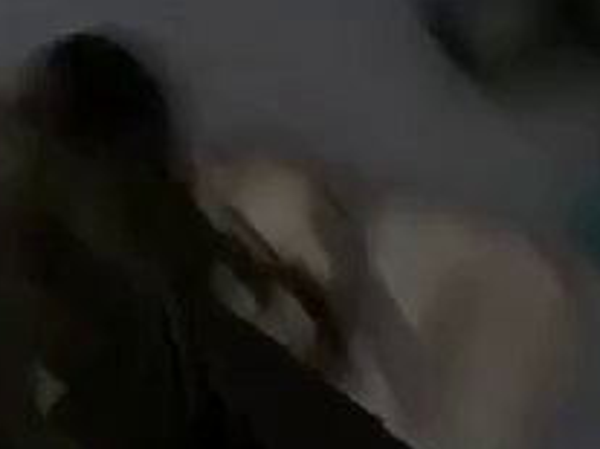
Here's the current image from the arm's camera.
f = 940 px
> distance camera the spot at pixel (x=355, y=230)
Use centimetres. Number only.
30.3
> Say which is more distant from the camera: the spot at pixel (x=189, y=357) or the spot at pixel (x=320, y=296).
spot at pixel (x=320, y=296)
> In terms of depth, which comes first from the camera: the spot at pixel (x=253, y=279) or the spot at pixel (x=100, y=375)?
spot at pixel (x=100, y=375)
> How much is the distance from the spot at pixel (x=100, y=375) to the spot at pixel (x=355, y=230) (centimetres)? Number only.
22.4
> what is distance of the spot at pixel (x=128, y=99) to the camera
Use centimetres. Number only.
28.9
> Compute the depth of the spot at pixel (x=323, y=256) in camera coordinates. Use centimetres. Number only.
30.2
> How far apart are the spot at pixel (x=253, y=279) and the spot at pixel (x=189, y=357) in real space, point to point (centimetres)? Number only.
21.0
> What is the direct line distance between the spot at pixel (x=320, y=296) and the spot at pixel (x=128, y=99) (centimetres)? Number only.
8.6
